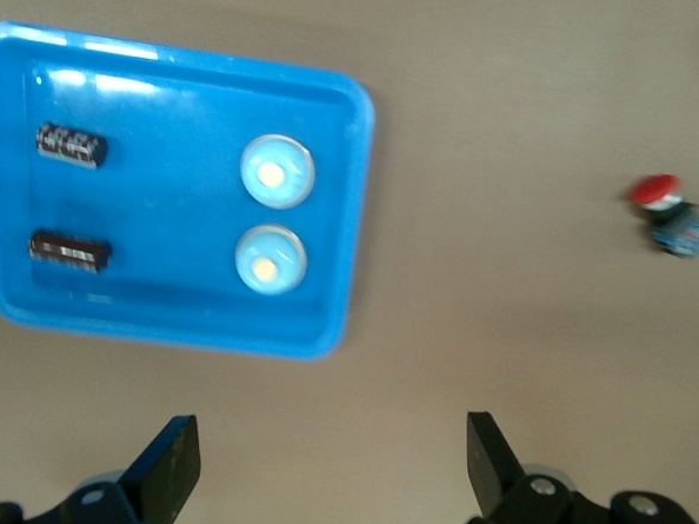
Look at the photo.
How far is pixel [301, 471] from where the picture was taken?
approx. 51.4 centimetres
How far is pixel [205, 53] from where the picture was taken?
approx. 36.5 centimetres
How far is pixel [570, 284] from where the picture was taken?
approx. 45.2 centimetres
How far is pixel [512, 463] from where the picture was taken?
approx. 11.4 centimetres
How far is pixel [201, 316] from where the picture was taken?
approx. 45.7 centimetres
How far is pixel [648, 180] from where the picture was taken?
approx. 42.1 centimetres
